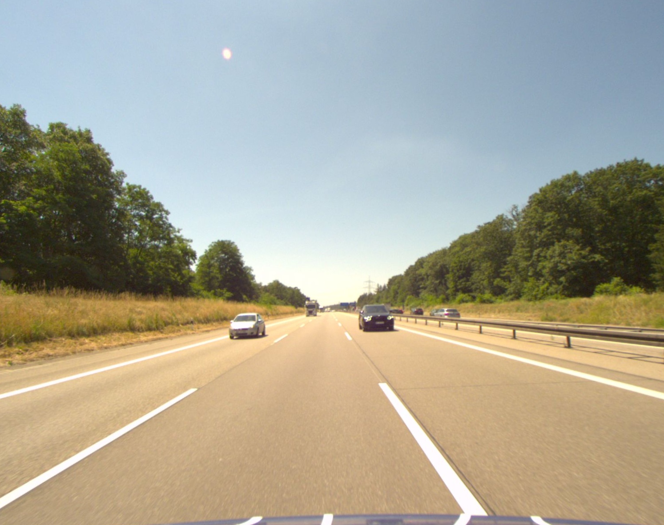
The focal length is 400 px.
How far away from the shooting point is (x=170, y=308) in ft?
113

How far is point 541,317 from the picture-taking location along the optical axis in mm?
52228

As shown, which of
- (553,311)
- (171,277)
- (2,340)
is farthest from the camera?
(171,277)

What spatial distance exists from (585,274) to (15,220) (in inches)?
3227

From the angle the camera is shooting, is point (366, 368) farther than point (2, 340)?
No

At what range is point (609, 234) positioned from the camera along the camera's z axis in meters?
70.0

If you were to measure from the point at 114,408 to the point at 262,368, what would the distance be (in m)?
4.77

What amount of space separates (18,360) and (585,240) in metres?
77.7

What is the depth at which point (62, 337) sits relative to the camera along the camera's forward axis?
1838cm

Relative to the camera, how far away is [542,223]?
75746mm

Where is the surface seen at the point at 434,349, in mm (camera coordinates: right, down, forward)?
(3746, 3224, 14527)

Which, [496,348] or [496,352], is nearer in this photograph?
[496,352]

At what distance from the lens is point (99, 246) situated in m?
42.1

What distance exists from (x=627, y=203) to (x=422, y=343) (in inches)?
2651

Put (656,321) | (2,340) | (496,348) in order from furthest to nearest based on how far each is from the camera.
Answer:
(656,321)
(2,340)
(496,348)

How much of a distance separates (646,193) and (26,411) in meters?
78.4

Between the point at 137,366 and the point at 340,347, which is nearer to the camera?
the point at 137,366

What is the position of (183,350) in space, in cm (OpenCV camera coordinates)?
(-659, 397, 1750)

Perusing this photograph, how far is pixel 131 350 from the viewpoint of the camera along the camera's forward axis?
1862 centimetres

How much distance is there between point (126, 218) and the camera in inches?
2029

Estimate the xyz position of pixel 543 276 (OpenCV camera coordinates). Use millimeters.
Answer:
(38682, 2960, 74751)

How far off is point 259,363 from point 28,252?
3559cm

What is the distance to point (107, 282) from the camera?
42.3 m
